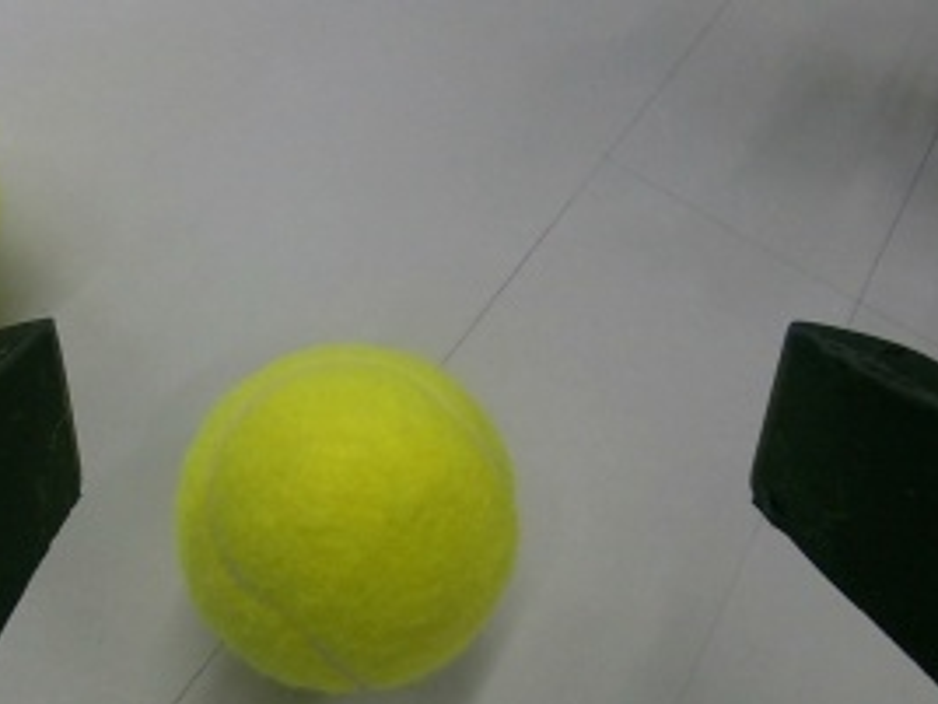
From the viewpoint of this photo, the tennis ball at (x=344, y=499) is 0.120 metres away.
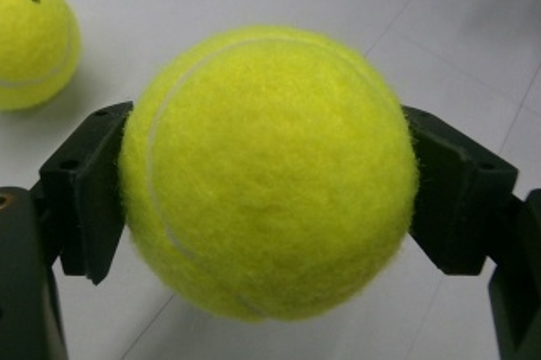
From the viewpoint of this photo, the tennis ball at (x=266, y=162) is 0.071 metres away.
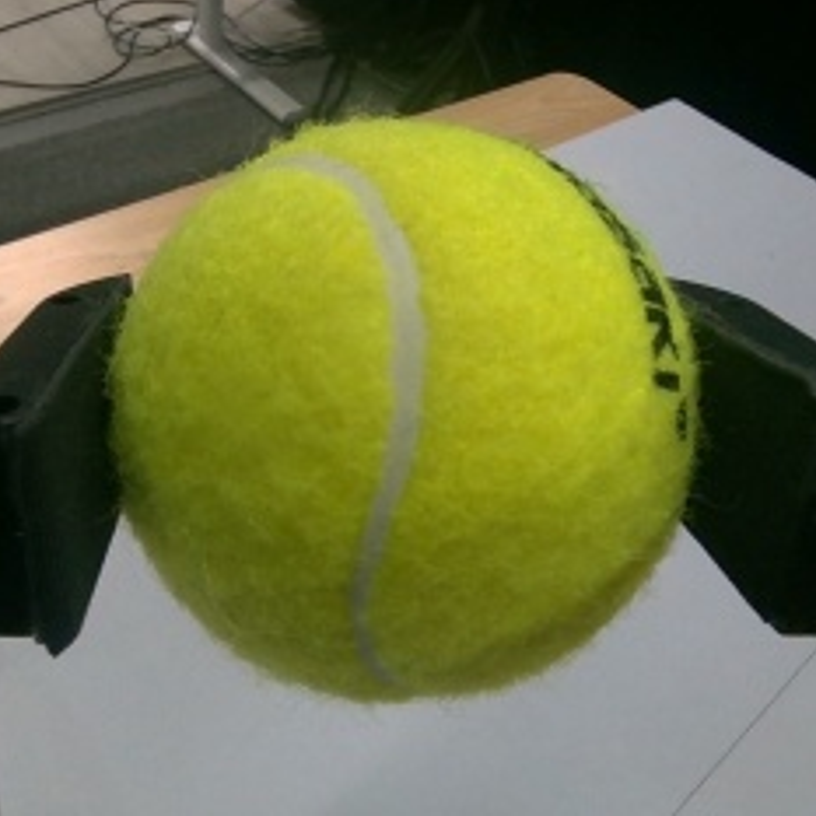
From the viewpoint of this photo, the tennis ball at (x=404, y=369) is 0.074 metres away.
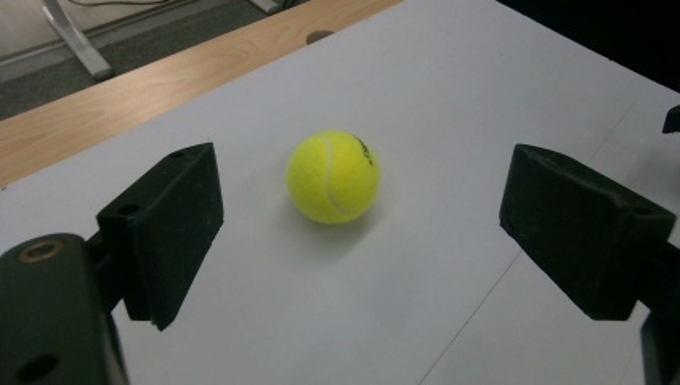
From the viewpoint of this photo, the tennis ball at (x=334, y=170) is 0.222 metres away.
